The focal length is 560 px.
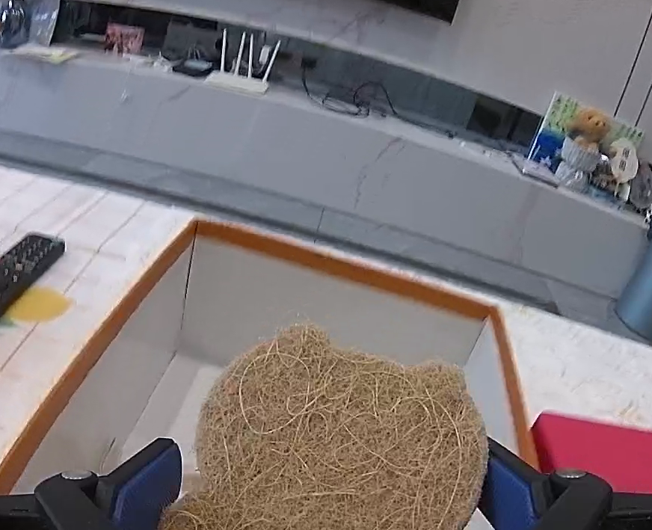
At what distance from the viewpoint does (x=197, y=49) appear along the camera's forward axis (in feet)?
5.891

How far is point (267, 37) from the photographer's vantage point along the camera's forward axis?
1771 mm

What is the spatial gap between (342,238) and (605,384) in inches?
45.35

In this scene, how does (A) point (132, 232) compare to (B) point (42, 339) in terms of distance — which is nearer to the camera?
(B) point (42, 339)

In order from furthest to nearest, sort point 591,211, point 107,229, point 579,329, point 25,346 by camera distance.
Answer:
point 591,211, point 579,329, point 107,229, point 25,346

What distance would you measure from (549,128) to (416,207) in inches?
22.61

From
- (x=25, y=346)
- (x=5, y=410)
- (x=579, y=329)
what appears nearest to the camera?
(x=5, y=410)

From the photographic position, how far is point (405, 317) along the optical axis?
375mm

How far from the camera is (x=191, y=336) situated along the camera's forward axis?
0.401 meters

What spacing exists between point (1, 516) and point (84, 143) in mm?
1883

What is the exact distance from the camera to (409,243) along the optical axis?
68.24 inches

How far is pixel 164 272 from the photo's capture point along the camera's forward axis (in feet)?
1.073

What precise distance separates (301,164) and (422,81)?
51.1cm

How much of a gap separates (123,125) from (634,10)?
1.766m

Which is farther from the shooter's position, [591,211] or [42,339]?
[591,211]

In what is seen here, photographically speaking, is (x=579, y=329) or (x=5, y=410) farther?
(x=579, y=329)

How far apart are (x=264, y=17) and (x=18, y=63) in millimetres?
851

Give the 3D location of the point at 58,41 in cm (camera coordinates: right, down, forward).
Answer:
(-97.3, -83.8, 178.3)

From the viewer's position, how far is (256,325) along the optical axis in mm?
391

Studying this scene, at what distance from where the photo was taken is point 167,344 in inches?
14.67

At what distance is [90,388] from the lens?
24.5 cm

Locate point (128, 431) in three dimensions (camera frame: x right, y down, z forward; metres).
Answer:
(-0.125, 0.103, 0.328)

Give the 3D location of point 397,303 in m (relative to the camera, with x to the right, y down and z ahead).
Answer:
(0.047, 0.026, 0.372)
